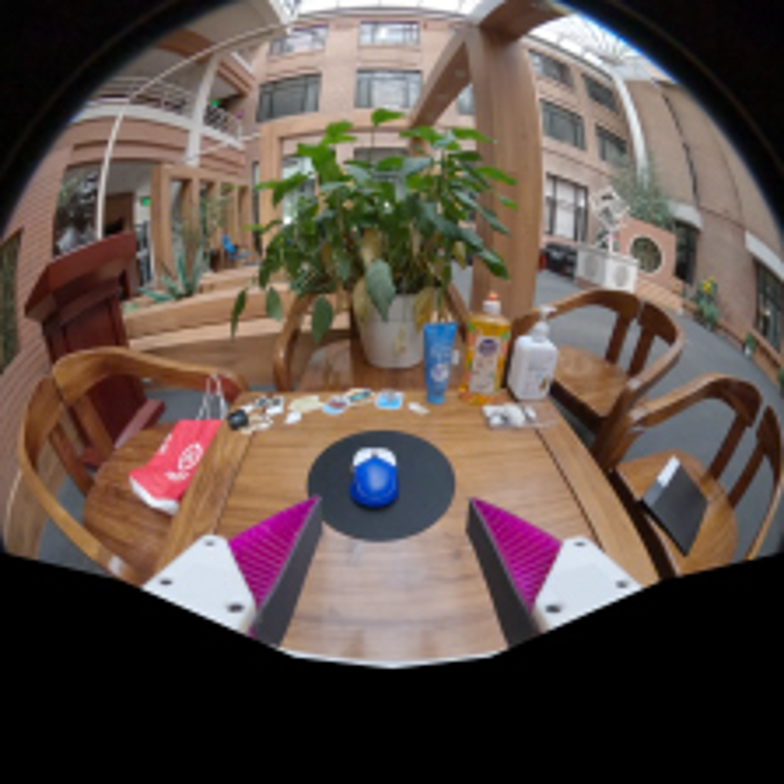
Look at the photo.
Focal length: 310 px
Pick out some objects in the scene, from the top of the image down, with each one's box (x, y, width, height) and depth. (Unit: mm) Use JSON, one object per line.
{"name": "potted green plant", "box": [256, 122, 258, 246], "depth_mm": 906}
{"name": "wooden chair", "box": [273, 284, 196, 108], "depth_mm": 1137}
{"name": "wooden chair", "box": [511, 290, 175, 176], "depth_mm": 986}
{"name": "orange liquid bottle", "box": [458, 290, 53, 116], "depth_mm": 526}
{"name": "white pump bottle", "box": [508, 304, 48, 95], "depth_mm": 559}
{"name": "blue tube", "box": [424, 322, 34, 80], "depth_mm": 542}
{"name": "red paper bag", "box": [130, 385, 94, 129], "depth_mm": 525}
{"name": "small sticker", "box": [374, 388, 28, 22], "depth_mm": 608}
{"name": "small sticker", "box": [346, 388, 28, 18], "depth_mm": 618}
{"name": "small sticker", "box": [322, 396, 28, 20], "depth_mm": 594}
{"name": "small sticker", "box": [287, 396, 35, 17], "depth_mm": 593}
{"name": "round black mat", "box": [308, 430, 147, 112], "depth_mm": 415}
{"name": "blue computer mouse", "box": [350, 448, 49, 60], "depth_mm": 376}

